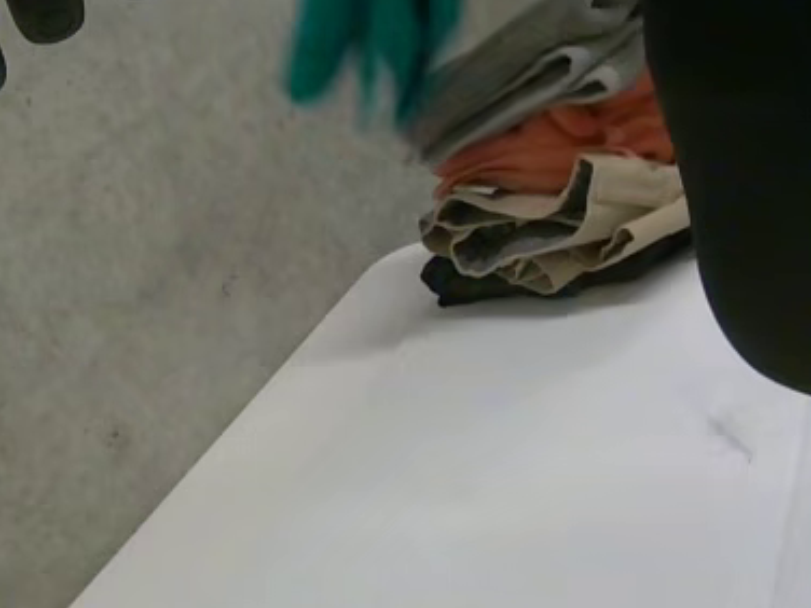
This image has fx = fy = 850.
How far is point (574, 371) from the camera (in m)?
0.581
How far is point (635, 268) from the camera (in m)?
0.648
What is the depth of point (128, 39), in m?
0.879
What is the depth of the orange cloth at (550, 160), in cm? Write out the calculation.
Real size: about 6.2 cm
Opposite edges: (537, 114), (560, 191)
Apparent size = sqrt((560 - 537)^2 + (191 - 114)^2) = 80 px
Distance from the camera = focal length * real size / apparent size = 850 * 6.2 / 80 = 65.9 cm
